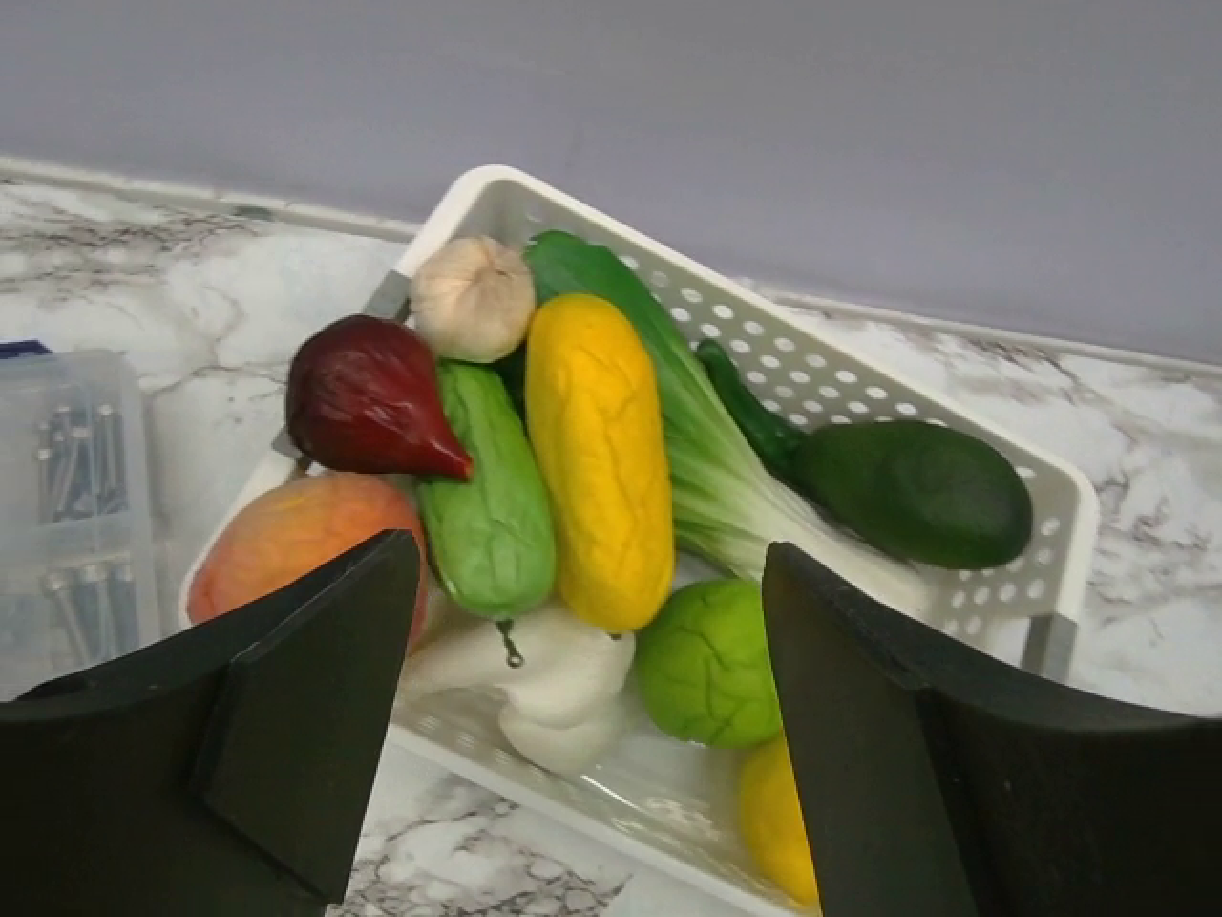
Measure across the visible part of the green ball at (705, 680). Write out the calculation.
True size ≈ 6.1 cm
Edge pixels: (690, 586), (716, 746)
Size in pixels = √((716 - 690)² + (746 - 586)²) = 162 px
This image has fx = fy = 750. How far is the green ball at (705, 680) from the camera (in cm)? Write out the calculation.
Depth = focal length · true size / size in pixels = 750 · 6.1 / 162 = 28.2 cm
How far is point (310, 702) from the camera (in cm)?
9.9
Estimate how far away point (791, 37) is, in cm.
26.4
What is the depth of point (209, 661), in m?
0.083
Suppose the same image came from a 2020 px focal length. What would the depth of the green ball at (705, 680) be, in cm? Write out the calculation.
Depth = focal length · true size / size in pixels = 2020 · 6.1 / 162 = 76.1 cm
